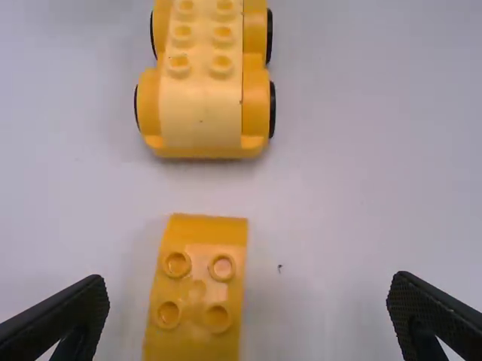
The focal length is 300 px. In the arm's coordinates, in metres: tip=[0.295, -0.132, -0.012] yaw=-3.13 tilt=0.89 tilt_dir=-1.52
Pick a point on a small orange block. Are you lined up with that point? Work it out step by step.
Small orange block: pixel (196, 293)
Where the gripper would land if it went straight down: (249, 291)
Offset right in the image ≈ -0.017 m
Offset up in the image ≈ -0.001 m
Image right, in the arm's axes = (cos(yaw), sin(yaw)) = (cos(-3.13), sin(-3.13)) = (-1.000, -0.012)
Image up, in the arm's axes = (-sin(yaw), cos(yaw)) = (0.012, -1.000)
Move = offset right × image right + offset up × image up = -0.017 × (-1.000, -0.012) + (-0.001) × (0.012, -1.000) = (0.017, 0.001) m
Goal = tip + move = (0.295, -0.132) + (0.017, 0.001) = (0.312, -0.131) m
Length of the move = √(0.017² + 0.001²) = 0.017 m
Lined up (within 0.02 m)? 0.017 < 0.02, so yes
